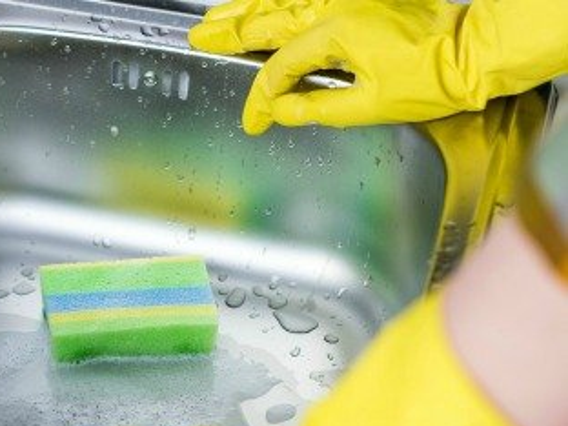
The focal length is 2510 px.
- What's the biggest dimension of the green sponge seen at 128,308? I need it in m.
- roughly 0.09 m
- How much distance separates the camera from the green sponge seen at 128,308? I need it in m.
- roughly 1.36 m
